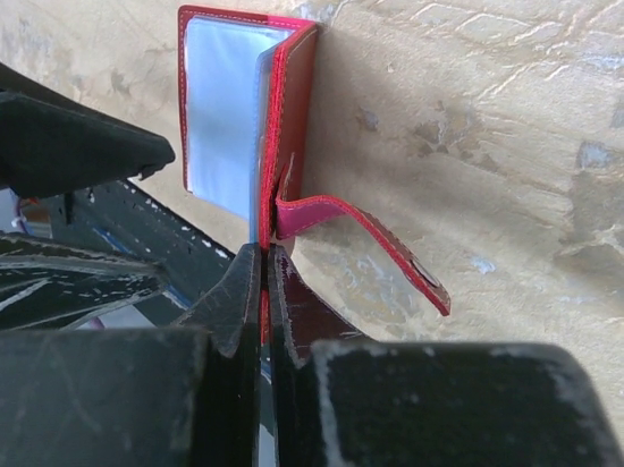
Prompt: Based on the image, should the gripper go left or right to retreat from the card holder located at (244, 64)?
[A] right
[B] left
Response: [A] right

Prompt: Is the gripper located left or right of the small red strap located at (300, 214) in the camera view?
[A] left
[B] right
Response: [A] left

Prompt: With the camera as the reference point, is the small red strap located at (300, 214) closer or farther than the card holder located at (244, 64)?
[A] closer
[B] farther
Response: [A] closer

Prompt: Is the card holder located at (244, 64) down or up from the small red strap located at (300, 214) as it appears in the image?
[A] up
[B] down
Response: [A] up

